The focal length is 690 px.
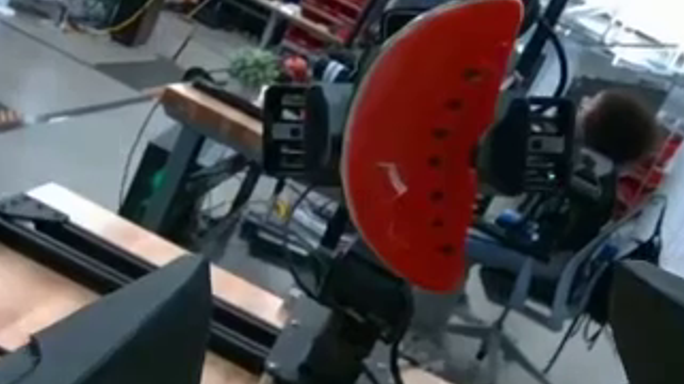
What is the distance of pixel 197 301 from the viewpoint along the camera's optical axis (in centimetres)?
9.8

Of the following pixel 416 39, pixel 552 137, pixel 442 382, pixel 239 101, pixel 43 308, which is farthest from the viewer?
pixel 239 101

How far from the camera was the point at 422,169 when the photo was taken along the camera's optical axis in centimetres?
31.6

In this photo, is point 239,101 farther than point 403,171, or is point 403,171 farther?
point 239,101

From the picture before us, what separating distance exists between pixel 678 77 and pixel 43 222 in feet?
16.420

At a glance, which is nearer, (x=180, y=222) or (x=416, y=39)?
(x=416, y=39)

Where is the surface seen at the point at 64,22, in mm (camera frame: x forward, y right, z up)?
(5578, -2232, 1371)

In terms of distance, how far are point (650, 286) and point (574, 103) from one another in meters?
0.346

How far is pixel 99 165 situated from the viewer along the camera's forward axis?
3395 mm

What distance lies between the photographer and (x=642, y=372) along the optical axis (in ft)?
0.315

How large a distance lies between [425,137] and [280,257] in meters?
2.471

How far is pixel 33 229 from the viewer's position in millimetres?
715

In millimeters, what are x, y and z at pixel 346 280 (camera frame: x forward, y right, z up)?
(659, 5, -83)

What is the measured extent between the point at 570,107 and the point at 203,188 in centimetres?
190.5

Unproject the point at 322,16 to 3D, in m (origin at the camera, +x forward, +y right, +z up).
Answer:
(5.415, -0.147, 1.390)

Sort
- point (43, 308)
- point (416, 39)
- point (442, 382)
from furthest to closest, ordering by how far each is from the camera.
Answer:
point (442, 382) → point (43, 308) → point (416, 39)

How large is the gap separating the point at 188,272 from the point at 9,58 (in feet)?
15.582

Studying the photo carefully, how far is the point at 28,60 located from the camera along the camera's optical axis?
4.484 m

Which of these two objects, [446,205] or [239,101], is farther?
[239,101]

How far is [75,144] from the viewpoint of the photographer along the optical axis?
351.3 cm

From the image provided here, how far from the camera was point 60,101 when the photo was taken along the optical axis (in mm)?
4006

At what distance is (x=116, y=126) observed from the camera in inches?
159.47

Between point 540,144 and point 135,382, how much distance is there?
1.241 ft
